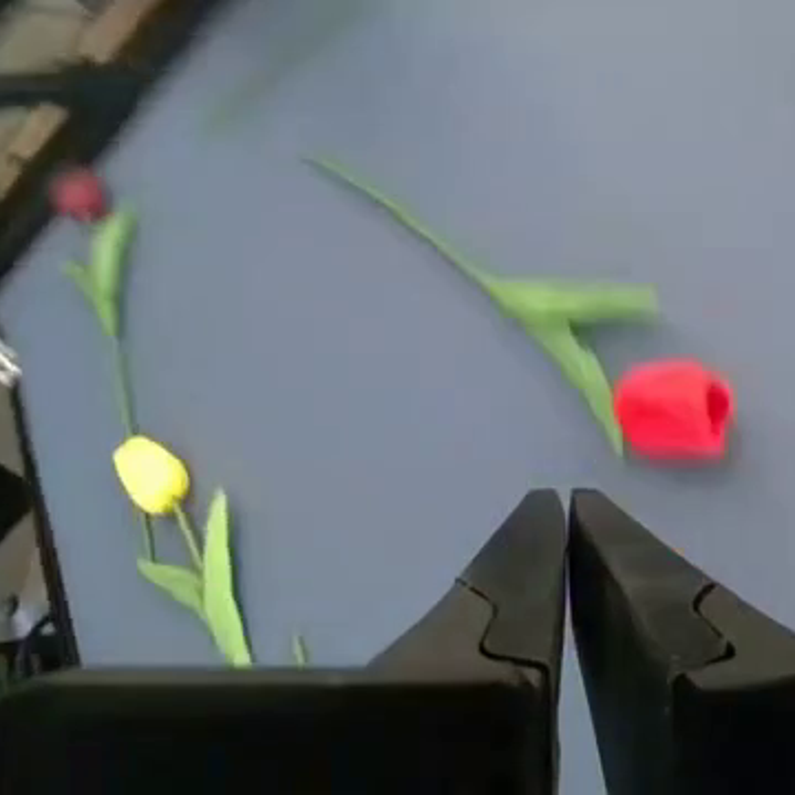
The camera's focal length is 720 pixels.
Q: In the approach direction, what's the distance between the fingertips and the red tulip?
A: 0.145 m
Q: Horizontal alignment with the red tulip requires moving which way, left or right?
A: right
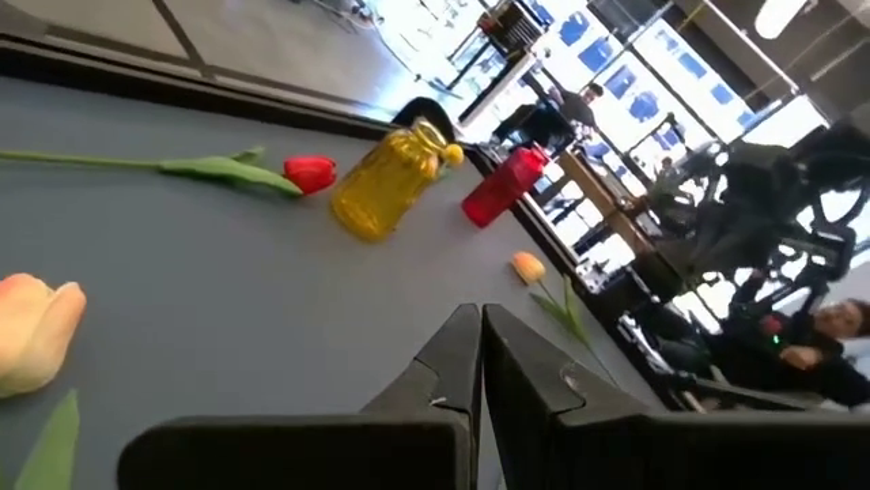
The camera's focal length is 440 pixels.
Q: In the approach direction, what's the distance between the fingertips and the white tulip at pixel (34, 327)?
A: 0.044 m
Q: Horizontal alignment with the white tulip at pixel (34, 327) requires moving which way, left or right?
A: left
